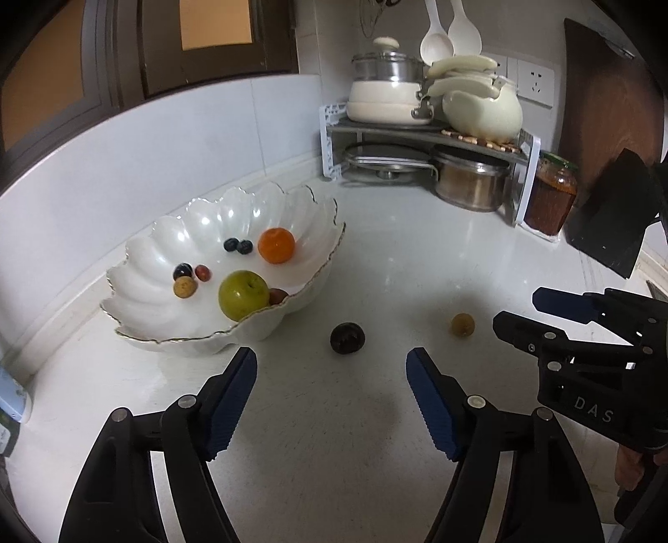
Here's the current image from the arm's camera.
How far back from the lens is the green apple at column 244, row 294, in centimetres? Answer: 21.4cm from the camera.
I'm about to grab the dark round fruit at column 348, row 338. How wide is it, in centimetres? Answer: About 3.0cm across.
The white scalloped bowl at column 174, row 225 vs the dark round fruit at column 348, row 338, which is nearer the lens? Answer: The dark round fruit is the nearer one.
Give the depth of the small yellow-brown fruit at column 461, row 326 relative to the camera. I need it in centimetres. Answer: Close to 21.1cm.
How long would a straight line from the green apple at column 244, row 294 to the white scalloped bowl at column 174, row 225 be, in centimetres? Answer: The distance is about 20.8cm.
